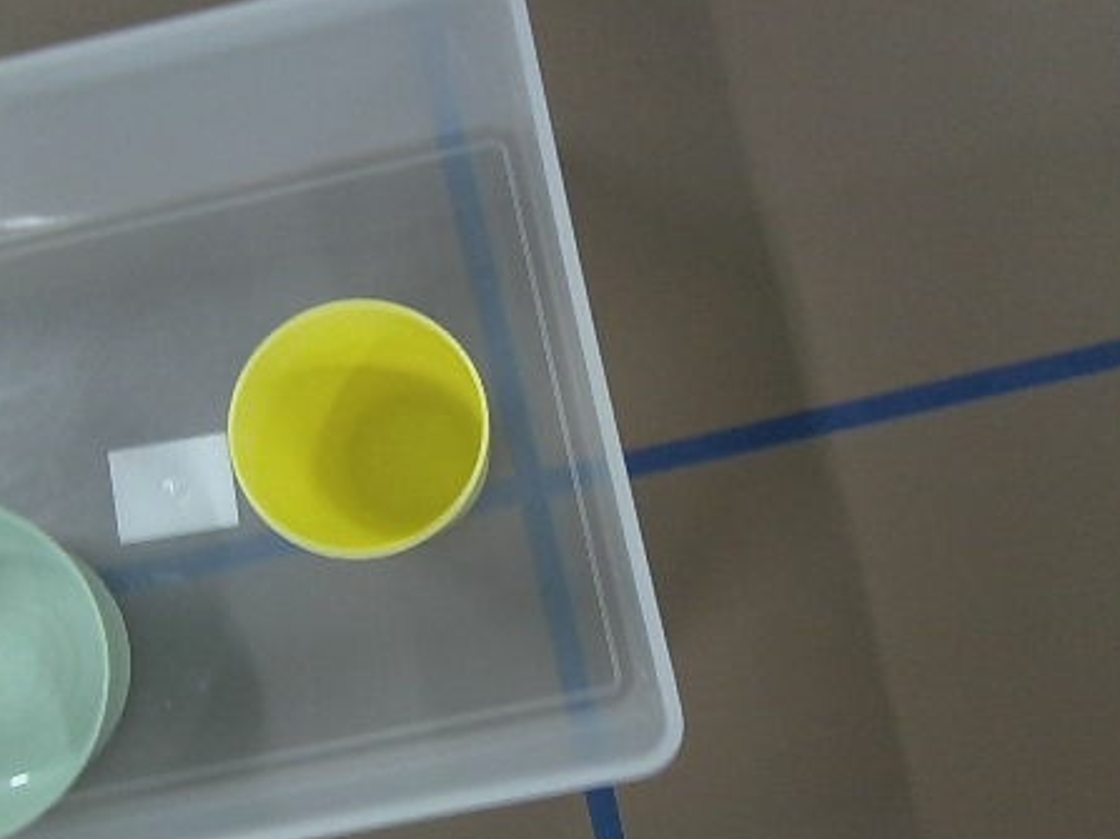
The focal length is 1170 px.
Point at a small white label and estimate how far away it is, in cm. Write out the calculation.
Position in the image: (169, 484)
Endpoints: (164, 441), (180, 535)
Size in pixels = sqrt((180 - 164)^2 + (535 - 441)^2) = 95 px
Real size ≈ 3.5 cm
Depth = focal length * real size / size in pixels = 1170 * 3.5 / 95 = 43.1 cm
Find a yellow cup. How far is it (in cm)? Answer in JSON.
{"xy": [359, 414], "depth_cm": 41.6}
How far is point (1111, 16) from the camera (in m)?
0.416
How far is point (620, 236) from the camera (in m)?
0.421
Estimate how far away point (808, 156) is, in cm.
41.9
